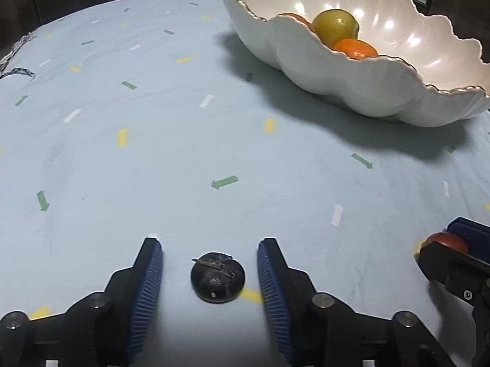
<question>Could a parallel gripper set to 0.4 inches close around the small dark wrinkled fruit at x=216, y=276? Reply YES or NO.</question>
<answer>NO</answer>
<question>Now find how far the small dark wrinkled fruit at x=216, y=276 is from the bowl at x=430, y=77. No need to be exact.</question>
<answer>about 12 inches</answer>
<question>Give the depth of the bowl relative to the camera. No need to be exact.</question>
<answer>about 9 inches</answer>
